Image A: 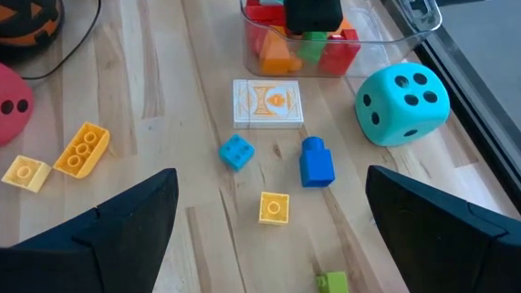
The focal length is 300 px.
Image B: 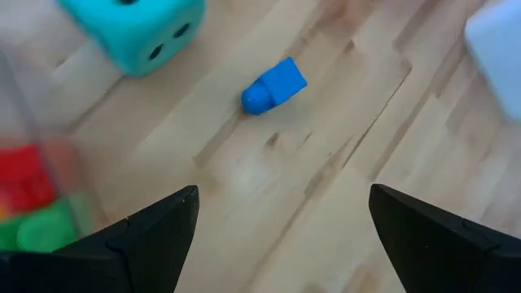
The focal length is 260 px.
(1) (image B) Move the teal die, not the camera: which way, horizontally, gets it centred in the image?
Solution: right
